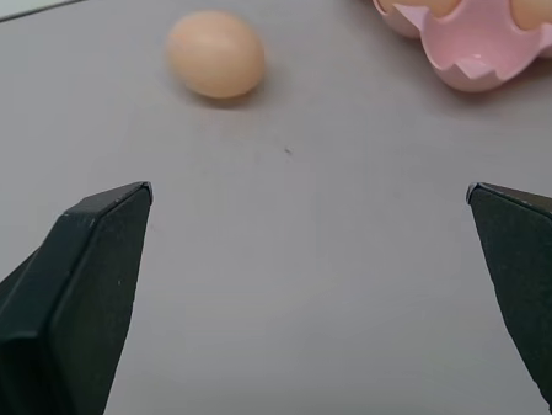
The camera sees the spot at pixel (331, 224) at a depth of 17.8cm.
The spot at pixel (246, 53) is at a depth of 21.2cm.
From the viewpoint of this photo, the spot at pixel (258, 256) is 17.0cm away.
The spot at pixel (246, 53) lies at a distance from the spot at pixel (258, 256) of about 9.5cm.
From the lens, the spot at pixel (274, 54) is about 24.1cm away.
